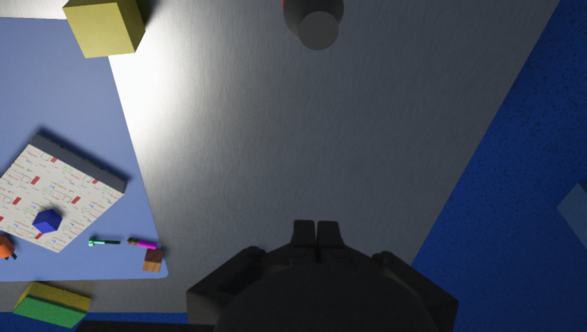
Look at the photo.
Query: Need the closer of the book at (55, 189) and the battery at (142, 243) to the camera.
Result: It looks like the book is nearer.
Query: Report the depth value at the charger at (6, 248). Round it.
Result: Maybe 24 inches.
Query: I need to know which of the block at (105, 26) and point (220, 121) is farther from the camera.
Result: Point (220, 121) is the farther one.
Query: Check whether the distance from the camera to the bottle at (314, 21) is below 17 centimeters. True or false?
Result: false
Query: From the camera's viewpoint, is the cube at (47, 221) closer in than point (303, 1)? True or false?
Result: false
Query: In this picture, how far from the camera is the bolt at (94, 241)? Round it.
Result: 24 inches or so.
